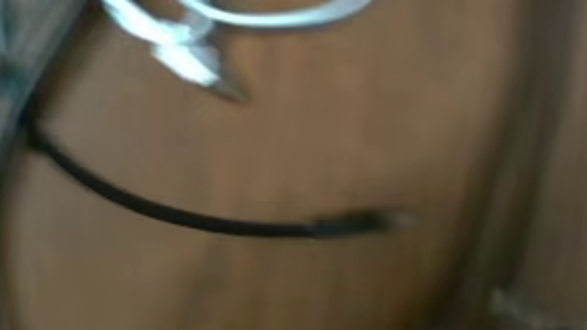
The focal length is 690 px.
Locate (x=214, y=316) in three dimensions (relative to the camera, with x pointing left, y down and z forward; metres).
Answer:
(0.026, 0.049, 0.221)

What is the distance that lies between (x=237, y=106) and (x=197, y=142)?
0.017m

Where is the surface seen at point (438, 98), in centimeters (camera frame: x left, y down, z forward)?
(-4.7, -2.2, 23.9)

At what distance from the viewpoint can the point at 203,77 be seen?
0.212 metres

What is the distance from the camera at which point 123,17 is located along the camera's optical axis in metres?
0.202

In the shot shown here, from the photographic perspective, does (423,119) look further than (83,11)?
Yes

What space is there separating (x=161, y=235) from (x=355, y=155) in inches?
2.70

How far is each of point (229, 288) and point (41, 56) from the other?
0.309ft

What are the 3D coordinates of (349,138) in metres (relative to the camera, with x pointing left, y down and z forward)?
(-0.017, -0.009, 0.230)

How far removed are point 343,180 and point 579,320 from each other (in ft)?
0.346

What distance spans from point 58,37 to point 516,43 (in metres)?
0.152

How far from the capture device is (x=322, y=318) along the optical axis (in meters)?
0.233

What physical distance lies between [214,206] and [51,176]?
0.170ft

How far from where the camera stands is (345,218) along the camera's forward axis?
23.2cm

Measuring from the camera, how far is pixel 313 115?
22.5 cm

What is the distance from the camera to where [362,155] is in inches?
9.13

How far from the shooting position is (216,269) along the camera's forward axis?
220mm

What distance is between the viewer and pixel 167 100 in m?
0.209

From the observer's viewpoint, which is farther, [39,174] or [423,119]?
[423,119]

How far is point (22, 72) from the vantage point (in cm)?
19.4
